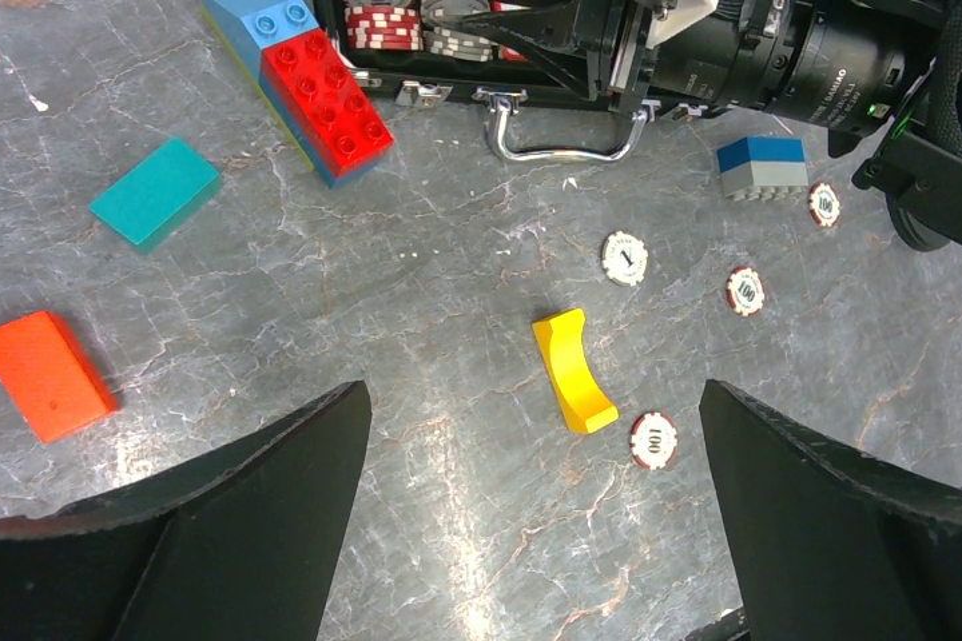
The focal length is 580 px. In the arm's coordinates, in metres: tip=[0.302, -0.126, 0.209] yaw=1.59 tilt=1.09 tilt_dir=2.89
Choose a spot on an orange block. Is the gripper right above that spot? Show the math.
Orange block: at (39, 361)
Going straight down, the gripper lands at: (380, 401)
Offset right in the picture ≈ -0.146 m
Offset up in the picture ≈ 0.017 m
Picture right, in the arm's axes = (cos(yaw), sin(yaw)) = (cos(1.59), sin(1.59)) = (-0.019, 1.000)
Picture up, in the arm's axes = (-sin(yaw), cos(yaw)) = (-1.000, -0.019)
Move = offset right * picture right + offset up * picture up = -0.146 * (-0.019, 1.000) + 0.017 * (-1.000, -0.019) = (-0.014, -0.146) m
Target = tip + move = (0.302, -0.126) + (-0.014, -0.146) = (0.288, -0.272) m
Distance to move = sqrt((-0.014)^2 + (-0.146)^2) = 0.147 m
Lined up (within 0.02 m)? 0.147 >= 0.02, so no
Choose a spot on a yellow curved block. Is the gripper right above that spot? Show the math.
Yellow curved block: at (589, 413)
Going straight down, the gripper lands at: (380, 401)
Offset right in the picture ≈ 0.127 m
Offset up in the picture ≈ -0.007 m
Picture right, in the arm's axes = (cos(yaw), sin(yaw)) = (cos(1.59), sin(1.59)) = (-0.019, 1.000)
Picture up, in the arm's axes = (-sin(yaw), cos(yaw)) = (-1.000, -0.019)
Move = offset right * picture right + offset up * picture up = 0.127 * (-0.019, 1.000) + (-0.007) * (-1.000, -0.019) = (0.005, 0.127) m
Target = tip + move = (0.302, -0.126) + (0.005, 0.127) = (0.307, 0.001) m
Distance to move = sqrt(0.005^2 + 0.127^2) = 0.127 m
Lined up (within 0.02 m)? 0.127 >= 0.02, so no
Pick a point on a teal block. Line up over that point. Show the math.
Teal block: at (161, 192)
Going straight down, the gripper lands at: (380, 401)
Offset right in the picture ≈ -0.108 m
Offset up in the picture ≈ 0.095 m
Picture right, in the arm's axes = (cos(yaw), sin(yaw)) = (cos(1.59), sin(1.59)) = (-0.019, 1.000)
Picture up, in the arm's axes = (-sin(yaw), cos(yaw)) = (-1.000, -0.019)
Move = offset right * picture right + offset up * picture up = -0.108 * (-0.019, 1.000) + 0.095 * (-1.000, -0.019) = (-0.093, -0.110) m
Target = tip + move = (0.302, -0.126) + (-0.093, -0.110) = (0.209, -0.236) m
Distance to move = sqrt((-0.093)^2 + (-0.110)^2) = 0.144 m
Lined up already (within 0.02 m)? 0.144 >= 0.02, so no
